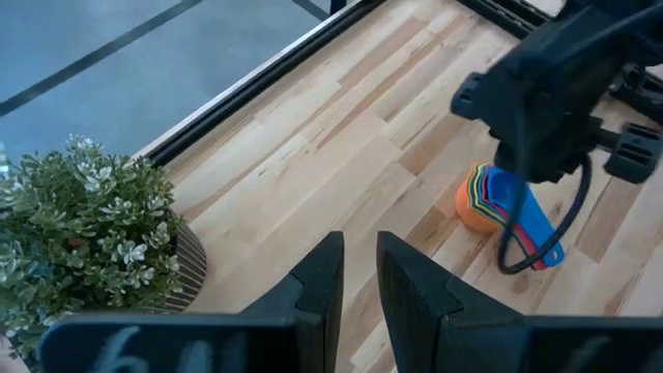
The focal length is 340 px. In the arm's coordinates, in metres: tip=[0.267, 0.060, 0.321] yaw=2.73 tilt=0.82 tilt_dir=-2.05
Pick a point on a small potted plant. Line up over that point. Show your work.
Small potted plant: at (97, 242)
Going straight down, the gripper lands at: (325, 329)
Error right in the image ≈ -0.174 m
Error up in the image ≈ 0.043 m
Image right, in the arm's axes = (cos(yaw), sin(yaw)) = (cos(2.73), sin(2.73)) = (-0.916, 0.400)
Image up, in the arm's axes = (-sin(yaw), cos(yaw)) = (-0.400, -0.916)
Move = error right × image right + error up × image up = -0.174 × (-0.916, 0.400) + 0.043 × (-0.400, -0.916) = (0.142, -0.109) m
New position = tip + move = (0.267, 0.060) + (0.142, -0.109) = (0.409, -0.049) m
Distance to move = √(0.142² + (-0.109)²) = 0.179 m
Lined up before moving (within 0.02 m)? 0.179 ≥ 0.02, so no
